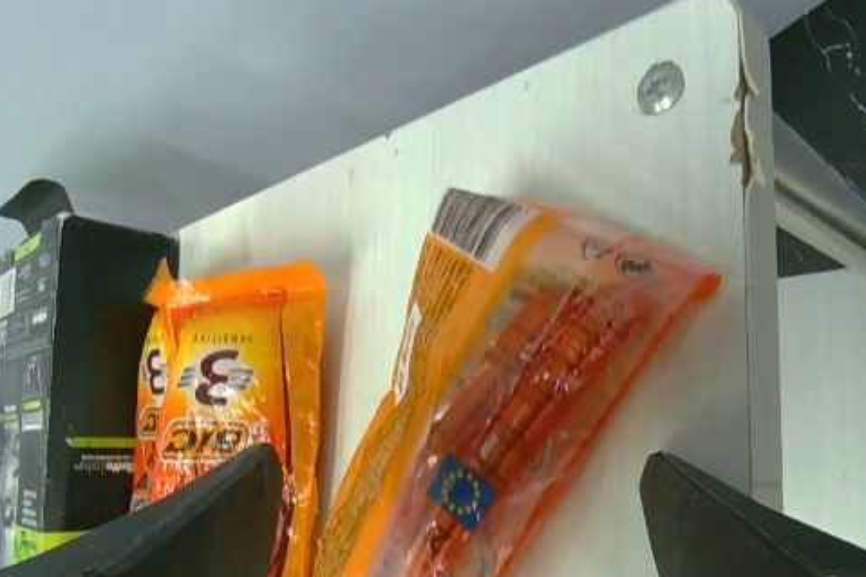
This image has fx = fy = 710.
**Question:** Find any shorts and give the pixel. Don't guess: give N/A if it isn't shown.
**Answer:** N/A

**Question:** How far is the orange blister pack seen at x=512, y=453 from the end effector fingertips? Don't guess: give N/A if it isn't shown.
**Answer:** 15 mm

